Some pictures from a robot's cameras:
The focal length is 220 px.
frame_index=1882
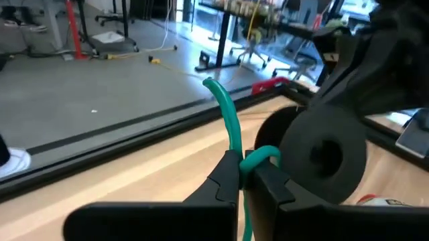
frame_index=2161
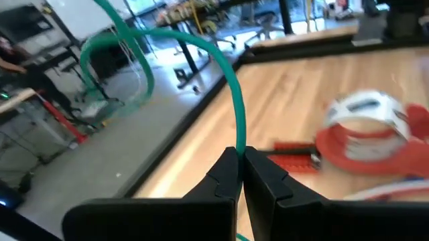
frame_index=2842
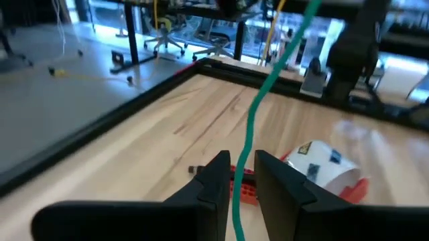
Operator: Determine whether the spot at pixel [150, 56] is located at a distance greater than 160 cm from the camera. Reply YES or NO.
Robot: YES
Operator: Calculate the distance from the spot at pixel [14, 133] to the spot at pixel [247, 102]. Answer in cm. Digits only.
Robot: 186
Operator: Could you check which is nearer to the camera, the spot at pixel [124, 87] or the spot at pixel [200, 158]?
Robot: spot at pixel [200, 158]
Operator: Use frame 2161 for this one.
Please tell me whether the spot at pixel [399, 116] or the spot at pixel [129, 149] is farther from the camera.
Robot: spot at pixel [129, 149]
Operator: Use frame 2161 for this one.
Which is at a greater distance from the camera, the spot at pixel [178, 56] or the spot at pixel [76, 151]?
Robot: spot at pixel [178, 56]
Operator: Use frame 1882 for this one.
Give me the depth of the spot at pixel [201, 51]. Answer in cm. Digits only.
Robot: 329
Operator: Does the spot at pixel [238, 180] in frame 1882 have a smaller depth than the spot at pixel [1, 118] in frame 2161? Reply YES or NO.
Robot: YES
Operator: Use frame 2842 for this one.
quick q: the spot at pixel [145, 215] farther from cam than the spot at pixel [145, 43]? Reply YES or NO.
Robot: NO
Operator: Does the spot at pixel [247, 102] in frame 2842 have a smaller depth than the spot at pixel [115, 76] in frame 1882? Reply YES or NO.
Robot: YES
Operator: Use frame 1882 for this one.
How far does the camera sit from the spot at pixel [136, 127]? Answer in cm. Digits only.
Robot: 169
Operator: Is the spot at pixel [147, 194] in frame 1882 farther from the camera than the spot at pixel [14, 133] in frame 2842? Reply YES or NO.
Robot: NO
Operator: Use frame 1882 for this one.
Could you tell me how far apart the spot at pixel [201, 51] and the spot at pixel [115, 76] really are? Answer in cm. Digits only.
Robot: 140
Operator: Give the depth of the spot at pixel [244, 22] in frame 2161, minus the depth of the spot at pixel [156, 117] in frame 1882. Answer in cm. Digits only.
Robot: 112
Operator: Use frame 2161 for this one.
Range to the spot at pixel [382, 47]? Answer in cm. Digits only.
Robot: 44
